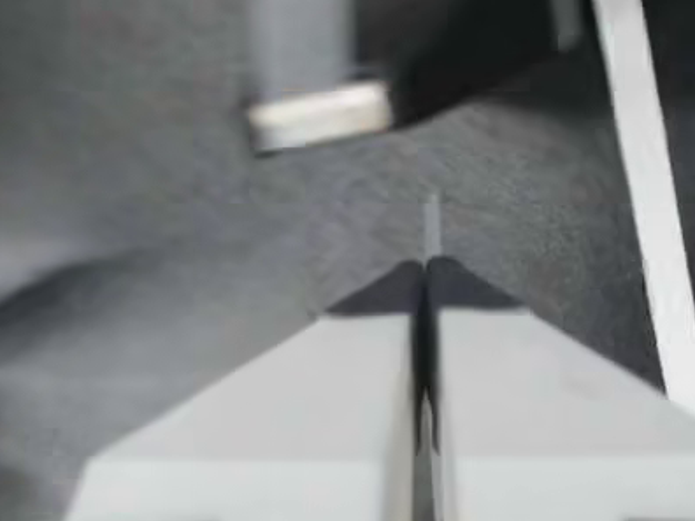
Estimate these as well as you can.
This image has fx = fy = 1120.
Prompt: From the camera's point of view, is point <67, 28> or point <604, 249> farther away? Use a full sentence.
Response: Seen from the camera, of point <604, 249> and point <67, 28> the further one is point <67, 28>.

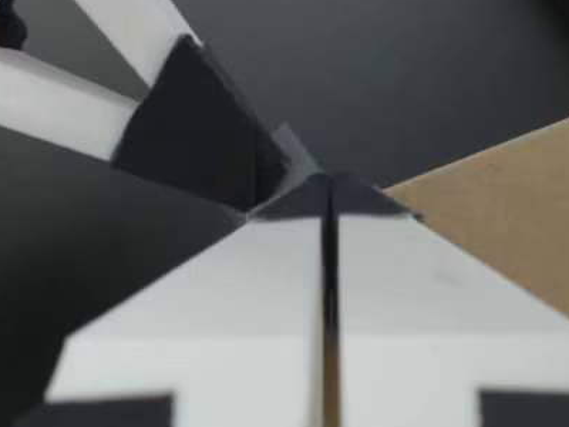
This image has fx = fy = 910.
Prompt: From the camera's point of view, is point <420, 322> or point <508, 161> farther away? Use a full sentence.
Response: Seen from the camera, of point <508, 161> and point <420, 322> the further one is point <508, 161>.

